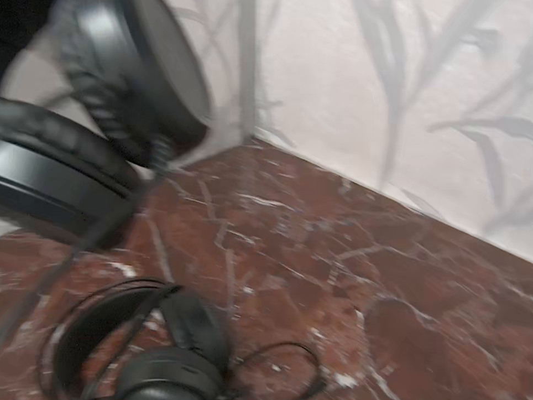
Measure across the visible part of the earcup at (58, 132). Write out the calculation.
Physical size ≈ 2.1 cm
Edges: (49, 157), (65, 117)
Size in pixels = sqrt((65 - 49)^2 + (157 - 117)^2) = 43 px
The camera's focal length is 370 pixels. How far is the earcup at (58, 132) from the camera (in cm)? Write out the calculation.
Distance from the camera = focal length * physical size / size in pixels = 370 * 2.1 / 43 = 18.1 cm
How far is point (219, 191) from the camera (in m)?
0.74
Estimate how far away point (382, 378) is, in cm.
42.1
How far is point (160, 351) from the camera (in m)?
0.33
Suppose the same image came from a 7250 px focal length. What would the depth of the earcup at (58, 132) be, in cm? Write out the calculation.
Distance from the camera = focal length * physical size / size in pixels = 7250 * 2.1 / 43 = 354.1 cm
